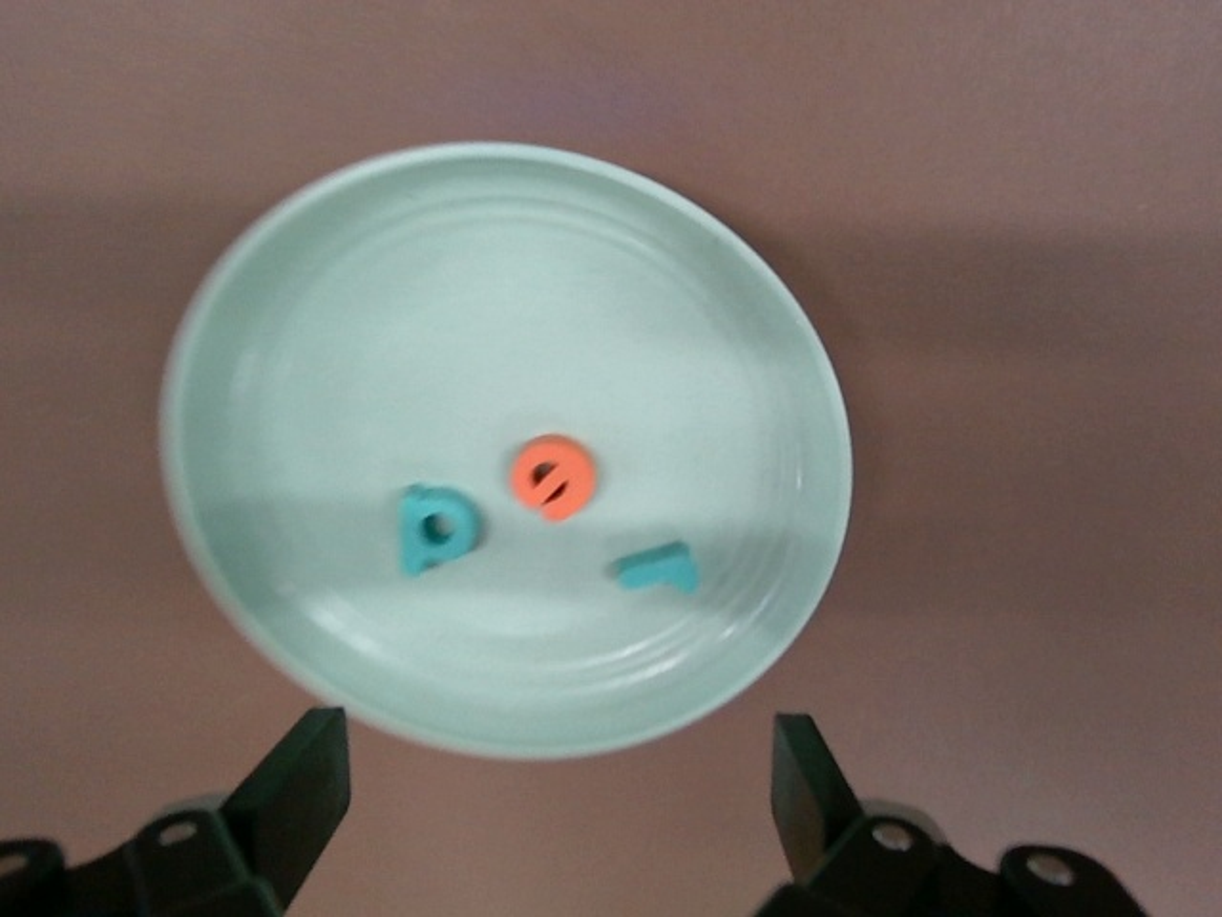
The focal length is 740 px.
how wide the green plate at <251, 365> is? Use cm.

Approx. 19.7 cm

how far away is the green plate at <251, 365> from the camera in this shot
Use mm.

Approx. 213 mm

